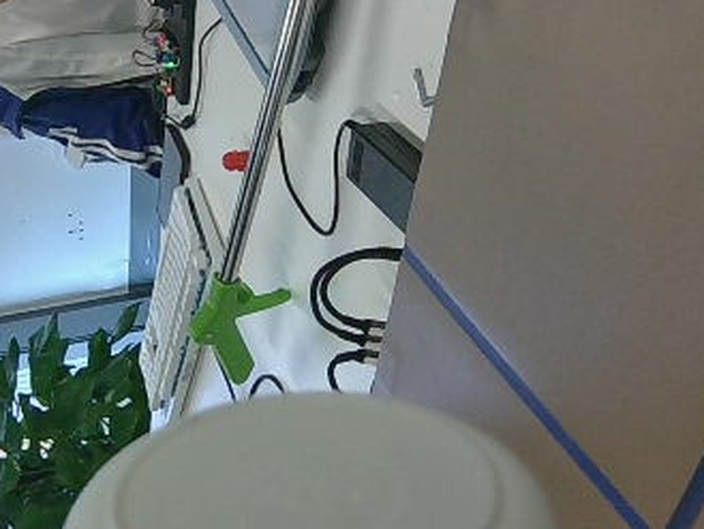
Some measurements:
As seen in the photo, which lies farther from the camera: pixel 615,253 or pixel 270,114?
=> Pixel 270,114
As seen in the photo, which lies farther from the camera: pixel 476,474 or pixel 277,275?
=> Pixel 277,275
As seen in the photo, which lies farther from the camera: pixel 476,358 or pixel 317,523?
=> Pixel 476,358
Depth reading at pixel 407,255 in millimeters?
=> 634 millimetres
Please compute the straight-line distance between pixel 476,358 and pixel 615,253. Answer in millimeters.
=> 138 millimetres
